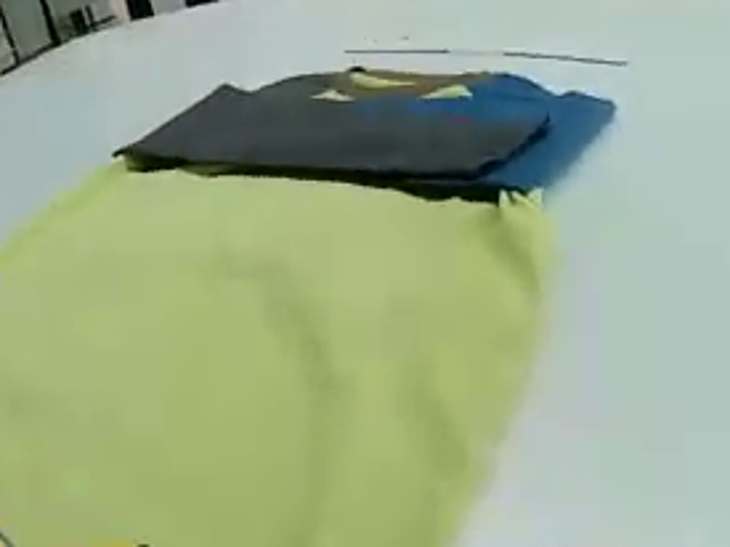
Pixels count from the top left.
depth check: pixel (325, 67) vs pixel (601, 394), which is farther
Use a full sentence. Of pixel (325, 67) and pixel (601, 394), the one farther from the camera is pixel (325, 67).
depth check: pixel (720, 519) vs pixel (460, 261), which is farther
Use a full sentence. Of pixel (720, 519) and pixel (460, 261), the one farther from the camera is pixel (460, 261).
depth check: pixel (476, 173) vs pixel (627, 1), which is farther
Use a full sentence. Of pixel (476, 173) and pixel (627, 1), the one farther from the camera is pixel (627, 1).
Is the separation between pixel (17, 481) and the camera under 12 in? yes
